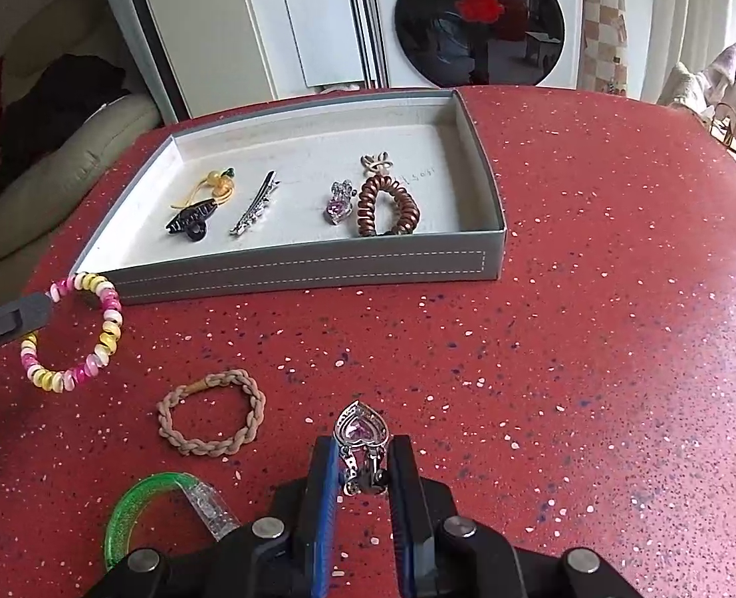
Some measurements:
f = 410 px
**Question:** For my depth test, please say which of the tray @ (304, 276) and the red speckled table @ (636, 358) is the farther object.
**Answer:** tray

**Question:** Which one's further back, the washing machine @ (477, 7) or point (264, 228)?
**Answer:** washing machine @ (477, 7)

**Question:** Next, the distance between the tray @ (304, 276) and the washing machine @ (477, 7). Give it in metres. Leave out the unit.
**Answer:** 1.132

